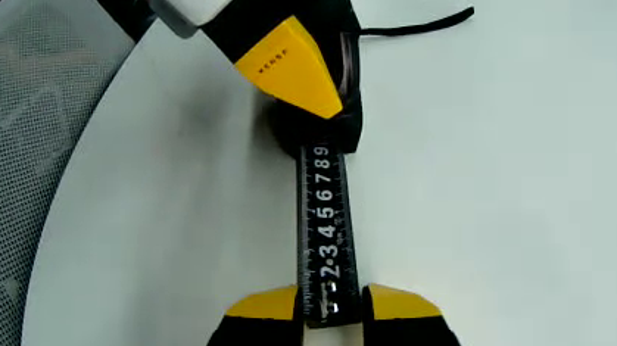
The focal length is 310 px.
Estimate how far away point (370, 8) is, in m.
0.31
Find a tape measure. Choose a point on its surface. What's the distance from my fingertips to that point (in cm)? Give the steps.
Where the fingertips would meet: at (347, 281), depth ≈ 12.5 cm
Tape measure: at (330, 290), depth ≈ 10.9 cm
Forward = object depth - fingertip depth = 10.9 - 12.5 = -1.6 cm
Right of the fingertips ≈ -0.7 cm
Down from the fingertips ≈ -0.4 cm
Distance = √(forward² + right² + down²) = √((-1.6)² + (-0.7)² + (-0.4)²) = 1.8 cm
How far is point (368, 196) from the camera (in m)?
0.16
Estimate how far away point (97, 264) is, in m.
0.13
